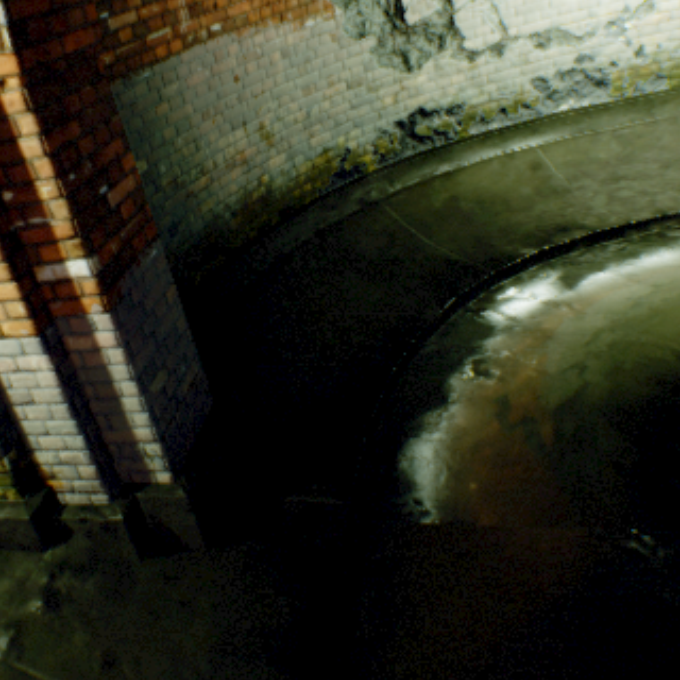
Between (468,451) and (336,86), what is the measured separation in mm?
3509

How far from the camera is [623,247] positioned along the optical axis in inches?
232

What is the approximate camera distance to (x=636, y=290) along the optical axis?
5.32 meters

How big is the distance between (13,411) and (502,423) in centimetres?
279

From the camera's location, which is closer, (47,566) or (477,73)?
(47,566)

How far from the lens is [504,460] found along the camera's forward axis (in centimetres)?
410

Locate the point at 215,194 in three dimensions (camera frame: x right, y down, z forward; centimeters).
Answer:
(-99, -116, 519)

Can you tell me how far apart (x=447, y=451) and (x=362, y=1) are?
13.0ft

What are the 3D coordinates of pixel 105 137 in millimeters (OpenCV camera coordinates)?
(-1096, -952, 2966)

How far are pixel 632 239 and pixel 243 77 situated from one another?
347 cm

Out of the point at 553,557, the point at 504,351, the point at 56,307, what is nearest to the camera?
the point at 56,307

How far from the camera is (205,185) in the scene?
507 centimetres

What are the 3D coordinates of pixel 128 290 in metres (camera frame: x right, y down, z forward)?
(-1.01, -0.24, 3.12)

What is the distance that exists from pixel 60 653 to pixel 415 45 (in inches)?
219

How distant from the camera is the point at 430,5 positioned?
6.09m

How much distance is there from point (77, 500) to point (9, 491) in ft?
1.12

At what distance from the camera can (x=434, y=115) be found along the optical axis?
21.7 ft

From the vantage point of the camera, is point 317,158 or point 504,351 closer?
point 504,351

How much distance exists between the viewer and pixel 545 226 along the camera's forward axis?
20.2 feet

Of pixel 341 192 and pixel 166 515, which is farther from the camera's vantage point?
pixel 341 192

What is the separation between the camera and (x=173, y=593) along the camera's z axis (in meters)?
3.38

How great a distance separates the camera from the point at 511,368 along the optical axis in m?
4.79

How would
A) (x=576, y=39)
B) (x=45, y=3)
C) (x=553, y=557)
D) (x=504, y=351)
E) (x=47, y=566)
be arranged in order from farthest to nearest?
(x=576, y=39) > (x=504, y=351) > (x=553, y=557) > (x=47, y=566) > (x=45, y=3)
